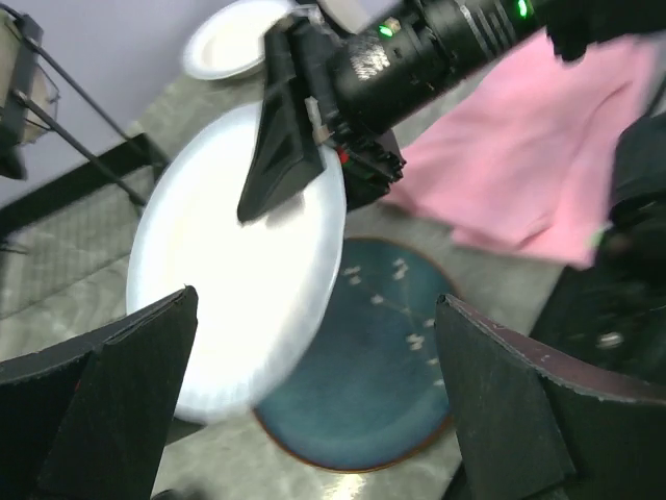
the teal plate at pixel x=364, y=391 lateral offset from jaws (centimetres; count right as positive): +3
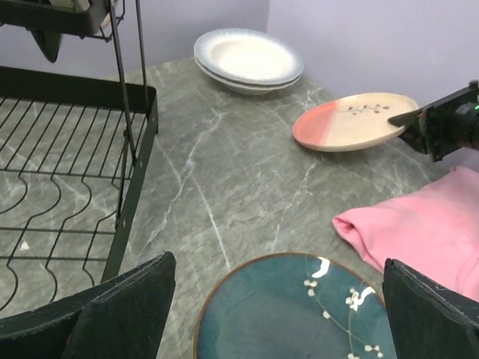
the round teal plate at pixel x=299, y=345 lateral offset from jaws (centimetres; positive means right): +1
